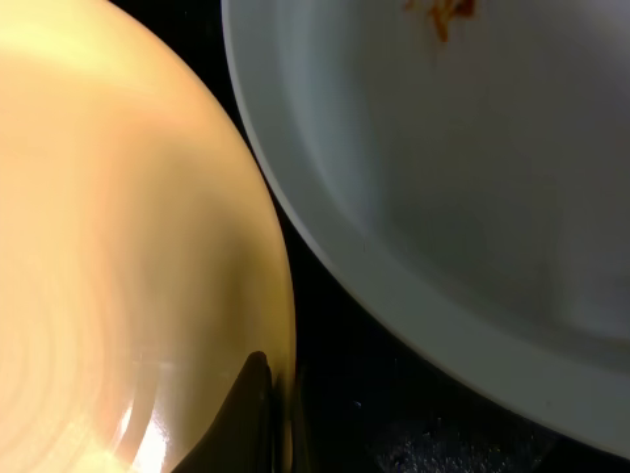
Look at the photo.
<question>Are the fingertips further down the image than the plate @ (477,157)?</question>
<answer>yes</answer>
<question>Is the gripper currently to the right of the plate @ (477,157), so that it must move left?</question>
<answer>no</answer>
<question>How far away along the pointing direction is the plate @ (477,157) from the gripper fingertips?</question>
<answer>1 in</answer>
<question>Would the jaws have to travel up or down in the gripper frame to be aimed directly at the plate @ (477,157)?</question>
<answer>up</answer>
